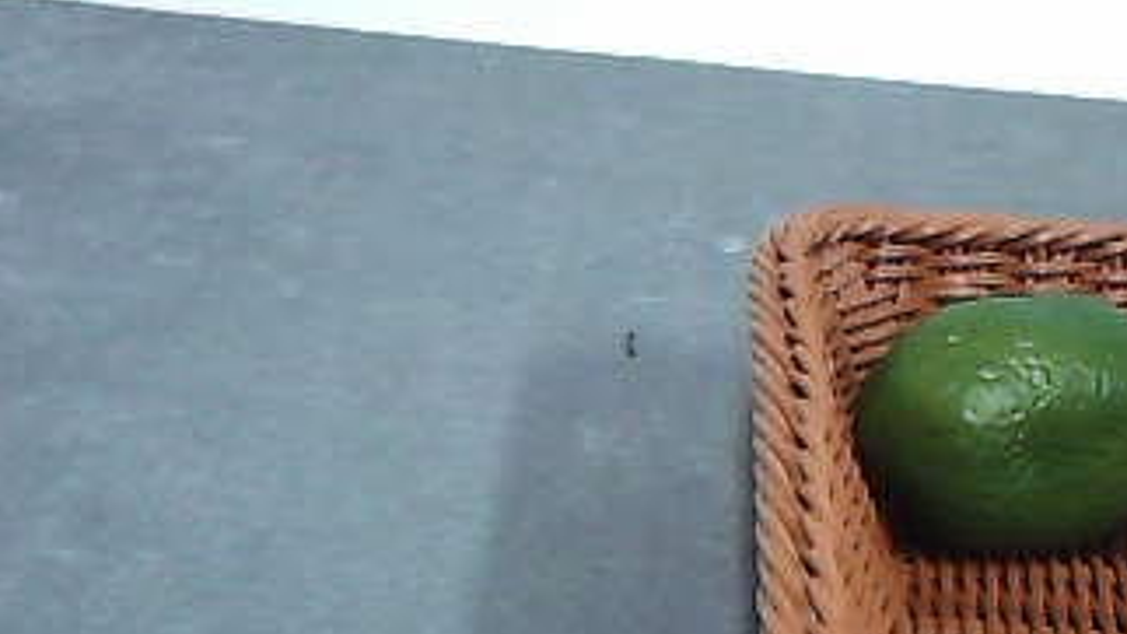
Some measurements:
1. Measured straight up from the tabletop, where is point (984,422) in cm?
5.2 centimetres
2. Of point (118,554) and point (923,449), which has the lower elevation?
point (118,554)
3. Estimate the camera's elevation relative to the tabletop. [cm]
20.8 centimetres
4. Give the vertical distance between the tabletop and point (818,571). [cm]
6.4 centimetres
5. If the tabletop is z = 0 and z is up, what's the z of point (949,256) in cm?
5.5 centimetres
